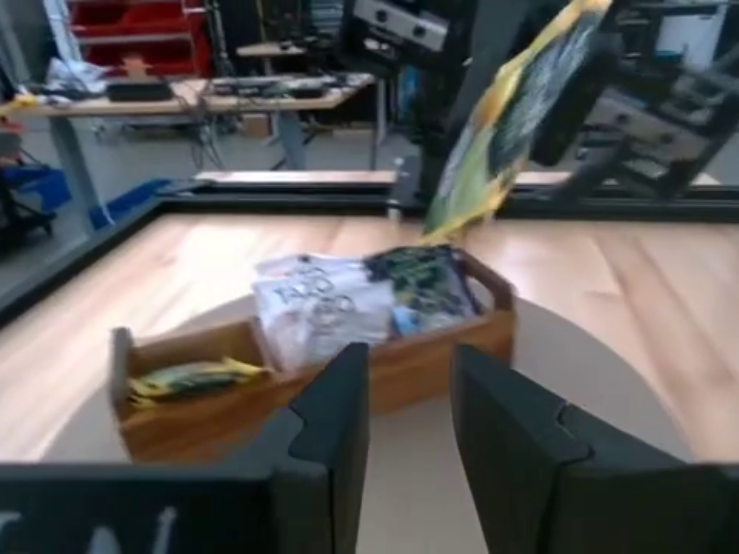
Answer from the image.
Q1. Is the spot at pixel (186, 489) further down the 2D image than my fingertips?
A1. Yes

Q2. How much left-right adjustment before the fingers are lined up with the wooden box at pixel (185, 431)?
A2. Left by 0.106 m

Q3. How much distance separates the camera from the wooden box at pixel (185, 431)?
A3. 0.263 m

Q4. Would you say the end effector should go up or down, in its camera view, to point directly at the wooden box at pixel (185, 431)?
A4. Down

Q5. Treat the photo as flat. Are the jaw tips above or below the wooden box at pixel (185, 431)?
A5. Above

